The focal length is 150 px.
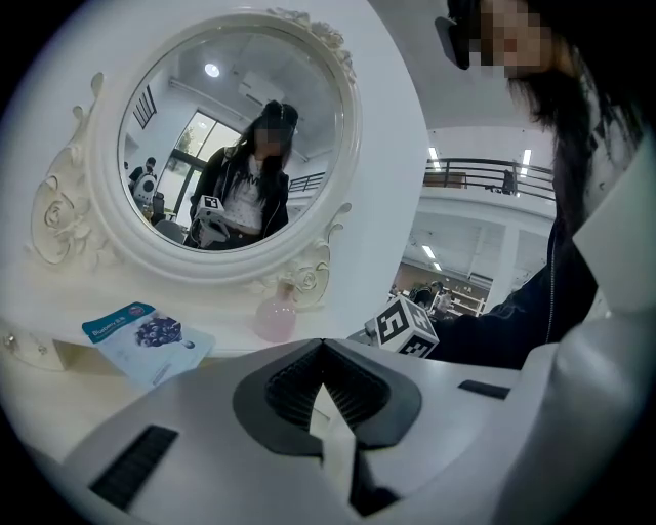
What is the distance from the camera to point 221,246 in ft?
0.831

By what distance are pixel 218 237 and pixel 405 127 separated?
844 millimetres

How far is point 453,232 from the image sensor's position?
271.4 centimetres

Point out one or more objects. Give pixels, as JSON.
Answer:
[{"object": "mirror", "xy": [237, 143]}, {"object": "blue sachet", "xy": [142, 335]}]

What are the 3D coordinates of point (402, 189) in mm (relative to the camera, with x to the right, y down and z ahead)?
(350, -333, 626)

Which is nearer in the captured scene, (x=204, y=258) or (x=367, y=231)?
(x=204, y=258)

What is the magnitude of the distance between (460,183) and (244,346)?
3558mm

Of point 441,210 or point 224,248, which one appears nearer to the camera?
point 224,248

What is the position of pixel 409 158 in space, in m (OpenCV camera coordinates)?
(0.406, -0.503, 0.613)

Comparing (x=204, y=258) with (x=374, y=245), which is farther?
(x=374, y=245)

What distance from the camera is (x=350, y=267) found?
49.5 cm

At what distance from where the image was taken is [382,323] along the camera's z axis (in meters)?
0.221

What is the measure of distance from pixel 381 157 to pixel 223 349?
2.129ft

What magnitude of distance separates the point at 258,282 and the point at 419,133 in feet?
3.604

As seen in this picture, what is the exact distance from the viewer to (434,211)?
2244 millimetres

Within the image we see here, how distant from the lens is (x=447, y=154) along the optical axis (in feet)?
10.773

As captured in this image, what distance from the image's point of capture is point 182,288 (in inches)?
7.85

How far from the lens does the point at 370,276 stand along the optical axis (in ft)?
2.010
